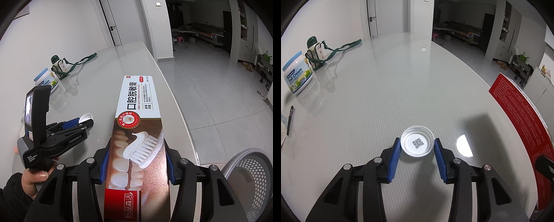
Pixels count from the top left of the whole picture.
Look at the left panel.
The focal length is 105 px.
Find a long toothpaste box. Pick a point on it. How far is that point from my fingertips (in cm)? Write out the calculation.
Where the fingertips would meet: pixel (137, 145), depth ≈ 12.9 cm
Long toothpaste box: pixel (138, 137), depth ≈ 9.7 cm
Forward = object depth - fingertip depth = 9.7 - 12.9 = -3.2 cm
Right of the fingertips ≈ 0.0 cm
Down from the fingertips ≈ -1.7 cm
Distance = √(forward² + right² + down²) = √((-3.2)² + 0.0² + (-1.7)²) = 3.6 cm
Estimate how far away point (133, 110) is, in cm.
11.7
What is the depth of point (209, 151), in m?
0.76
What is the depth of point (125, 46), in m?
0.69
